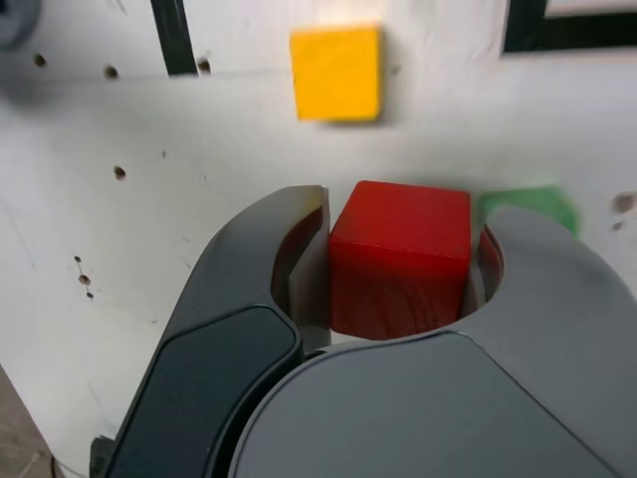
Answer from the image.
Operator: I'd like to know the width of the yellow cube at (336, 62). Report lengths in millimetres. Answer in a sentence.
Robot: The yellow cube at (336, 62) is approximately 42 millimetres in width.
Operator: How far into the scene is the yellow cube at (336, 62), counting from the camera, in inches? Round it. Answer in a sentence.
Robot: In camera coordinates, the yellow cube at (336, 62) has a depth of 7 inches.
